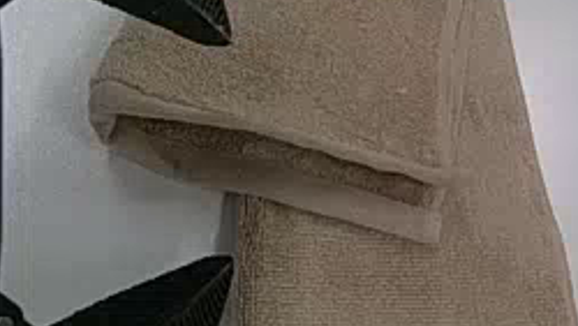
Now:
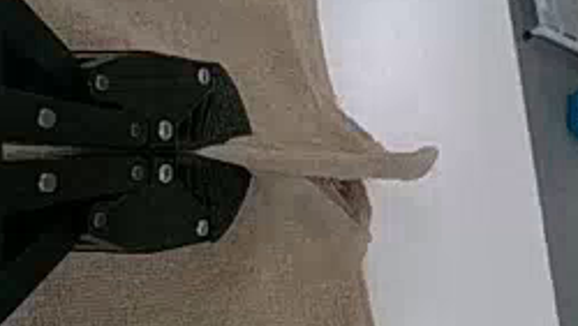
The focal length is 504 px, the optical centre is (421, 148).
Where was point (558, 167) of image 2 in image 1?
out of view
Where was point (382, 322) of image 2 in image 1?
out of view
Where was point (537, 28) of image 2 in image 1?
out of view
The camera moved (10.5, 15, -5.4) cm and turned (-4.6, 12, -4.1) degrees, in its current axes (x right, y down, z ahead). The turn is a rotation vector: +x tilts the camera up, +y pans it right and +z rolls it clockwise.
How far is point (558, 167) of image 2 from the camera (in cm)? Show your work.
Match in image 1: out of view, so can't triangulate
Estimated depth: about 191.1 cm
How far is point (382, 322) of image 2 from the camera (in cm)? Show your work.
Match in image 1: out of view, so can't triangulate
Estimated depth: about 30.3 cm
